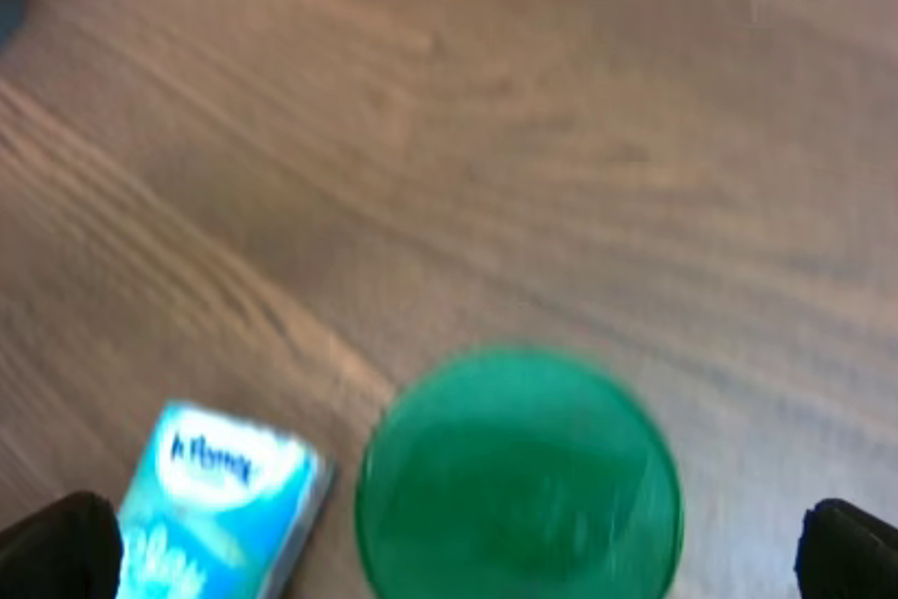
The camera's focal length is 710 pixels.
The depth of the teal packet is 20.0 centimetres.
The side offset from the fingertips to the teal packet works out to 6.6 centimetres left.
